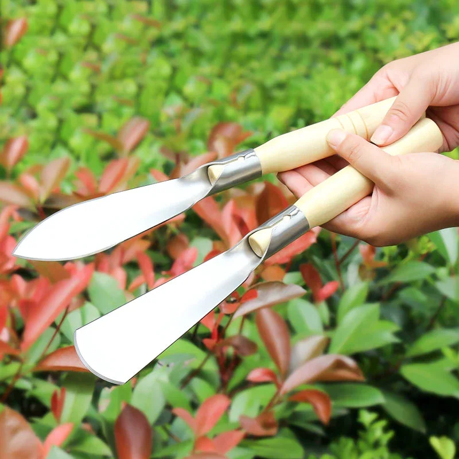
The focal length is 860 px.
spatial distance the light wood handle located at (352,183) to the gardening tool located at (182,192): 5.4in
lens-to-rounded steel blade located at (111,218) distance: 24.4in
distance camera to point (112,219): 24.4in
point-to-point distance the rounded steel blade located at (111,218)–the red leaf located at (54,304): 3.4in
